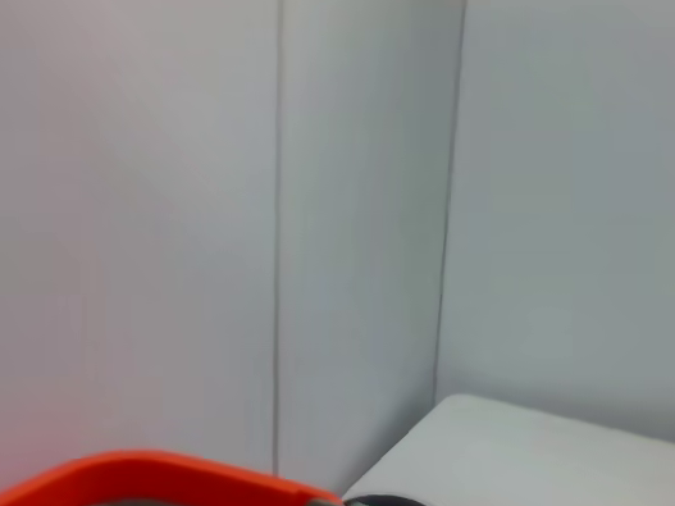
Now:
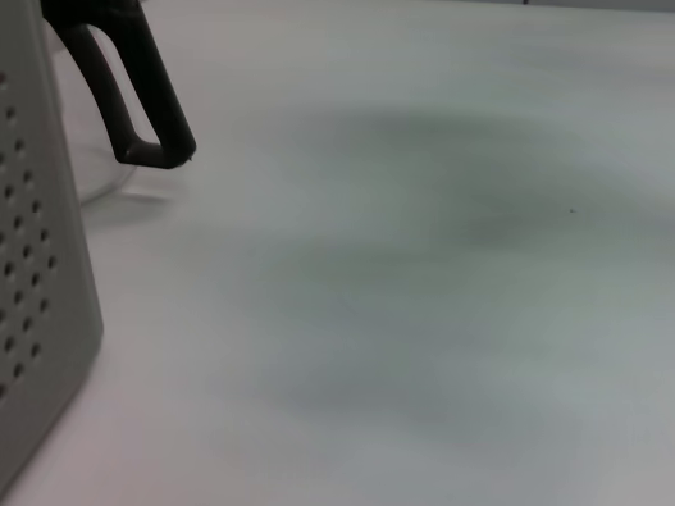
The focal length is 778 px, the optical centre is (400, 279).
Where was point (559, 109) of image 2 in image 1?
out of view
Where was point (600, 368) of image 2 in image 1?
out of view
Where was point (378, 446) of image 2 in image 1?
out of view
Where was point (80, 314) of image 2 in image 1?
out of view
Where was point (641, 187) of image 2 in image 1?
out of view
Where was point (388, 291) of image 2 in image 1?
out of view
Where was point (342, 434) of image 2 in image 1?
out of view
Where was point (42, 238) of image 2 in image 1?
out of view
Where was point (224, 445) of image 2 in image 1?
out of view
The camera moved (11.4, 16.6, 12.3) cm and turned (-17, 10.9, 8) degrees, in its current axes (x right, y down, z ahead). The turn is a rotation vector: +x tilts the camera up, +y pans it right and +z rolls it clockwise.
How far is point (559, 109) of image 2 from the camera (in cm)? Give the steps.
Match in image 1: out of view, so can't triangulate
Depth by eye ~ 51.9 cm
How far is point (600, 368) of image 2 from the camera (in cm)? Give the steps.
Match in image 1: out of view, so can't triangulate
Depth by eye ~ 29.9 cm
